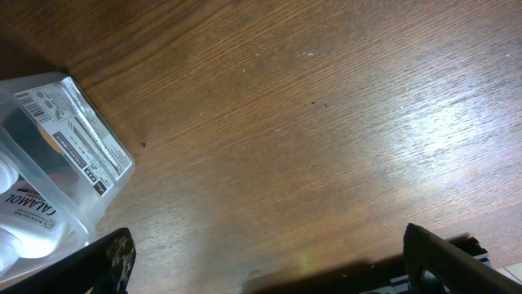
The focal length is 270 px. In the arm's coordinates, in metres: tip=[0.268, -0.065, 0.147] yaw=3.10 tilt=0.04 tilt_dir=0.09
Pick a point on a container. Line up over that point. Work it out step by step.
Container: at (68, 166)
Spot straight below the gripper: (267, 110)
Error right in the image: about -0.142 m
Error up in the image: about -0.022 m
Image right, in the arm's axes = (cos(yaw), sin(yaw)) = (cos(3.10), sin(3.10)) = (-0.999, 0.042)
Image up, in the arm's axes = (-sin(yaw), cos(yaw)) = (-0.042, -0.999)
Move = error right * image right + error up * image up = -0.142 * (-0.999, 0.042) + (-0.022) * (-0.042, -0.999) = (0.143, 0.016) m
New position = tip + move = (0.268, -0.065) + (0.143, 0.016) = (0.411, -0.049) m
Distance to move = sqrt(0.143^2 + 0.016^2) = 0.144 m
Lined up before the move (within 0.02 m)? 0.144 >= 0.02, so no
